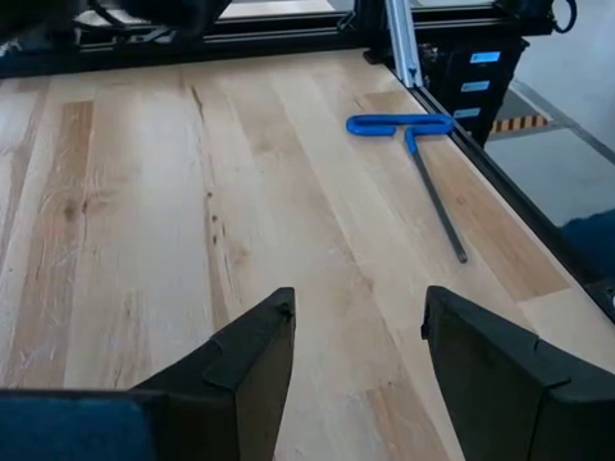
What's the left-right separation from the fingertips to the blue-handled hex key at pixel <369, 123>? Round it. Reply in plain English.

The sideways correction needed to align the end effector with the blue-handled hex key at pixel <369, 123> is 0.03 m to the right.

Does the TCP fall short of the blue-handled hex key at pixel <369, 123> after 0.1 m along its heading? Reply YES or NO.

YES

